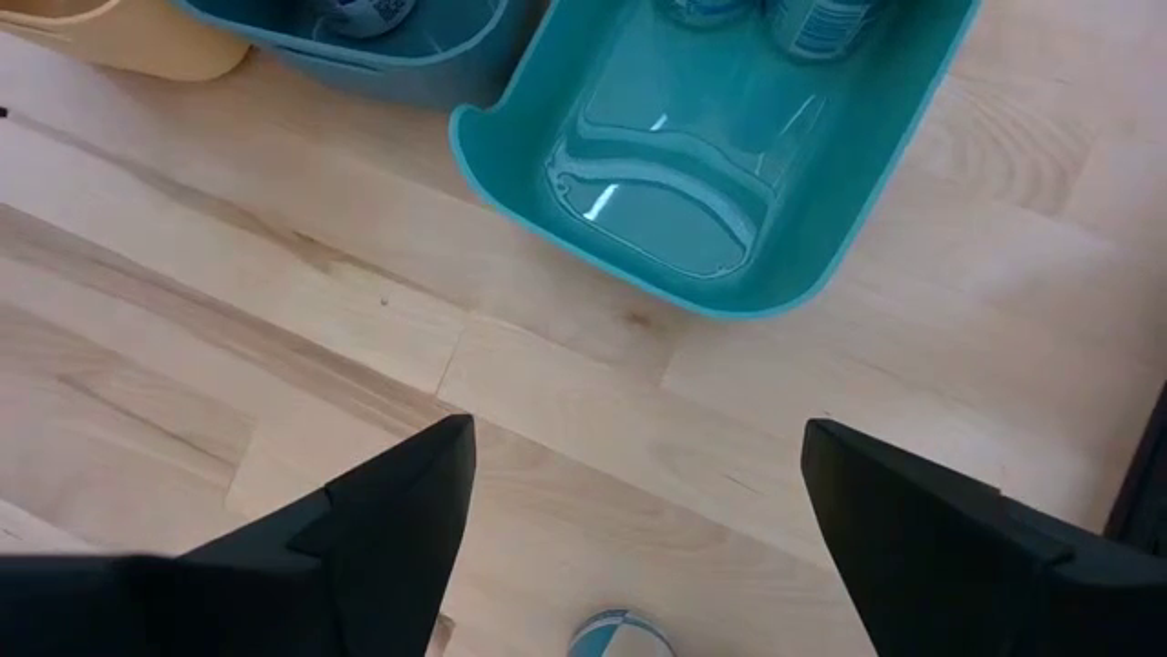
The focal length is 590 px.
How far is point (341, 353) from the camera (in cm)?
29.3
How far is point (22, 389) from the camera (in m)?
0.308
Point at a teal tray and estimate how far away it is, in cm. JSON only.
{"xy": [690, 154], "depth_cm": 28.0}
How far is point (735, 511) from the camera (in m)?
0.273
